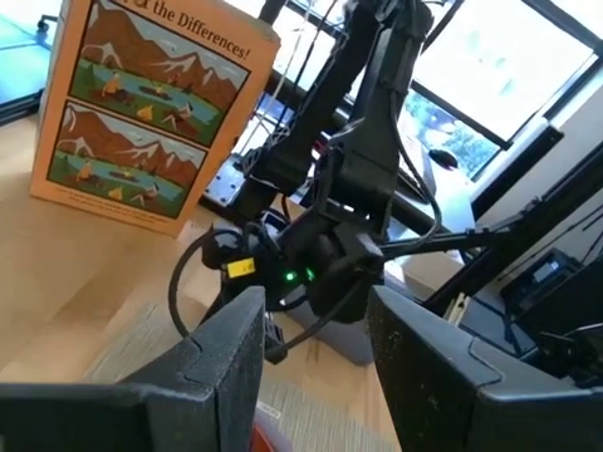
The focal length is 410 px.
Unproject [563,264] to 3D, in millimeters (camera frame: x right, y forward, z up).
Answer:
(1919, 3080, -283)

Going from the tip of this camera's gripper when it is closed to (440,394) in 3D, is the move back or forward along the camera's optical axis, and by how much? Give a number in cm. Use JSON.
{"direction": "back", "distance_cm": 4.1}

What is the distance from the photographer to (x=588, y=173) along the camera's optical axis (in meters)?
0.553

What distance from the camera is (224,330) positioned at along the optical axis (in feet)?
0.251

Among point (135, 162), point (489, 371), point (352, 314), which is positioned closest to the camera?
point (489, 371)

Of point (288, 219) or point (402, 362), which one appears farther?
point (288, 219)

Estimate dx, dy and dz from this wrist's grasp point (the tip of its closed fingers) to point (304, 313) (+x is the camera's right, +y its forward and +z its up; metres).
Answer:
(0.000, 0.462, -0.103)

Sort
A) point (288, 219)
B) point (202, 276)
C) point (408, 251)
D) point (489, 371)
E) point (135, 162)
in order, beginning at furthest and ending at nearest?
point (288, 219), point (408, 251), point (202, 276), point (135, 162), point (489, 371)

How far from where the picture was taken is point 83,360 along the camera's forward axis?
0.380m

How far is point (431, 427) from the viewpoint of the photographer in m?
0.072

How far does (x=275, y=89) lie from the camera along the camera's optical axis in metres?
0.940

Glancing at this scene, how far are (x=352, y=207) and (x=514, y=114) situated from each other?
3.509 metres

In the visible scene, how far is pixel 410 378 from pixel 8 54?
289.3 centimetres

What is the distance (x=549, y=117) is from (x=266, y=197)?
11.045 feet

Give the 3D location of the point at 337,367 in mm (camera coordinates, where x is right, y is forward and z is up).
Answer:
(48, 561, -195)

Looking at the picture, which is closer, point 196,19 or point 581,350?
point 196,19

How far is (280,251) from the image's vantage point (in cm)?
40.1

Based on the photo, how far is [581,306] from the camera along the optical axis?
8.894 ft

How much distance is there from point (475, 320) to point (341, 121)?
2.764m

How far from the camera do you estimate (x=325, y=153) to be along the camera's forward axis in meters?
0.401

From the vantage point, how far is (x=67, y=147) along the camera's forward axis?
1.509 ft

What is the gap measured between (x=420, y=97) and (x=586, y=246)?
1.879 meters

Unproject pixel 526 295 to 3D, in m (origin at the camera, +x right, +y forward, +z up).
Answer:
(1.712, 3.179, -0.532)

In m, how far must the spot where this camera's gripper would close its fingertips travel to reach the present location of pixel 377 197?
0.304

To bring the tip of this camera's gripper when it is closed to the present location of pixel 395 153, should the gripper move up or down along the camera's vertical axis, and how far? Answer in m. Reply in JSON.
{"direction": "up", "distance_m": 0.092}

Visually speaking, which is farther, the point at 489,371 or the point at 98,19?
the point at 98,19

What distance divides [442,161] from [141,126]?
1.229 meters
